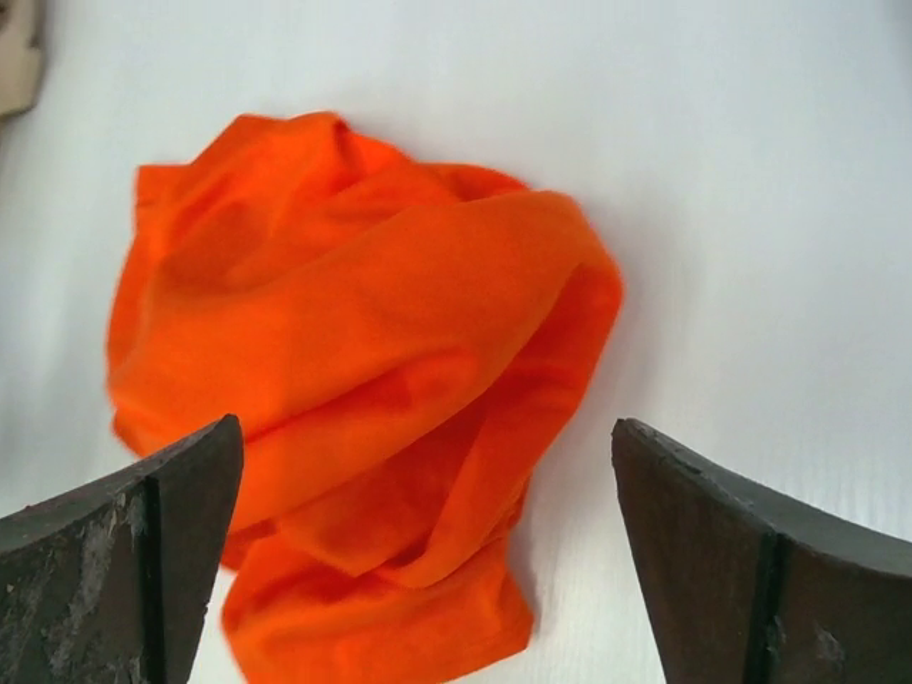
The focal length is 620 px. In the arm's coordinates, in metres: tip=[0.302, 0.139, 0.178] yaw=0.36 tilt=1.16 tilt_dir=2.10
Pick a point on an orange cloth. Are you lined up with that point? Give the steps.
Orange cloth: pixel (368, 302)
Spot straight below the gripper: (538, 467)
Error right in the picture ≈ -0.045 m
Error up in the picture ≈ 0.056 m
Picture right, in the arm's axes = (cos(yaw), sin(yaw)) = (cos(0.36), sin(0.36)) = (0.936, 0.352)
Picture up, in the arm's axes = (-sin(yaw), cos(yaw)) = (-0.352, 0.936)
Move = error right × picture right + error up × picture up = -0.045 × (0.936, 0.352) + 0.056 × (-0.352, 0.936) = (-0.062, 0.037) m
New position = tip + move = (0.302, 0.139) + (-0.062, 0.037) = (0.240, 0.176) m
Distance to move = √((-0.062)² + 0.037²) = 0.072 m
Lined up (within 0.02 m)? 0.072 ≥ 0.02, so no
